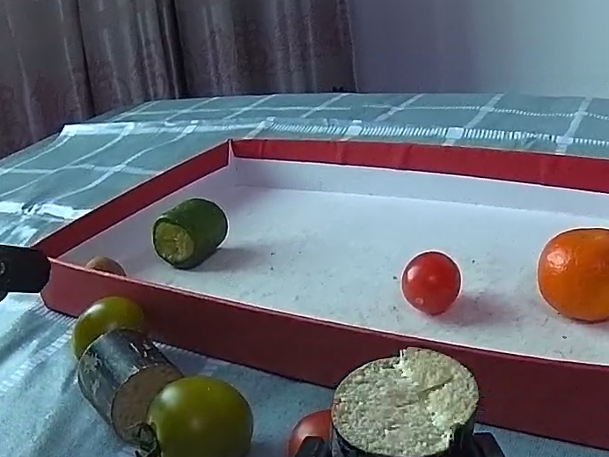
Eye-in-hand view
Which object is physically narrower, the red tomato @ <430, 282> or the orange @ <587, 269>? the red tomato
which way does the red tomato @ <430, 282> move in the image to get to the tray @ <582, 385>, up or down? down
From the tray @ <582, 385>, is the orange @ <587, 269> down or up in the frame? up
